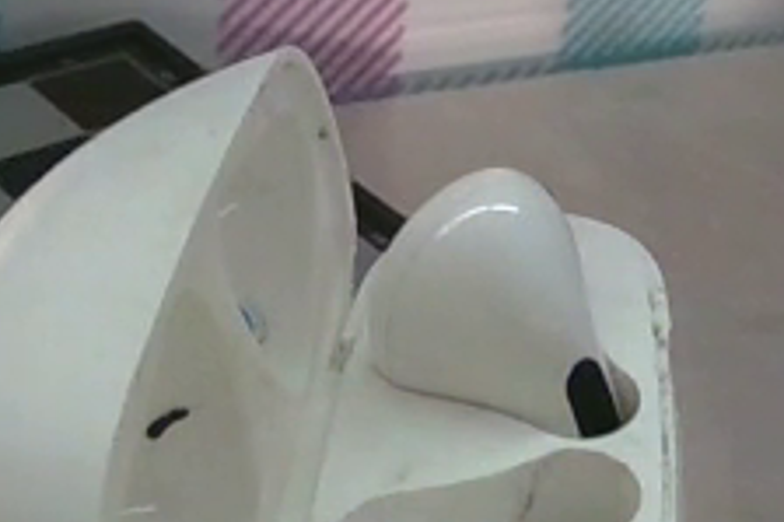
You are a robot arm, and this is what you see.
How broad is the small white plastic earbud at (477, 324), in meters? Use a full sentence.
In reality, the small white plastic earbud at (477, 324) is 0.013 meters wide.

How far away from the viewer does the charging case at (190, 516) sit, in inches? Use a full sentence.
The estimated depth of the charging case at (190, 516) from the camera is 2.7 inches.

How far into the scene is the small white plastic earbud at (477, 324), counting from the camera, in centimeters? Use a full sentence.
The camera is separated from the small white plastic earbud at (477, 324) by 7.8 centimeters.

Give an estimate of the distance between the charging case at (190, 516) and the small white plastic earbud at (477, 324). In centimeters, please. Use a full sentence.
Going straight from the charging case at (190, 516) to the small white plastic earbud at (477, 324) covers 2.0 centimeters.

